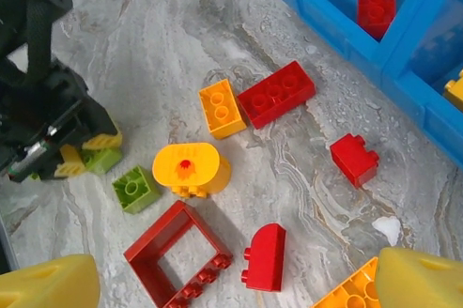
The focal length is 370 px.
**Question:** When listing objects in order starting from the image's right edge, does the red block at [176, 223] come after or before the gripper? Format: JSON
**Answer:** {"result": "after"}

**Question:** During a right-to-left gripper sweep in the camera's view, is the green block at [135, 188] reached before or after the gripper's present spot? Format: JSON
**Answer:** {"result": "after"}

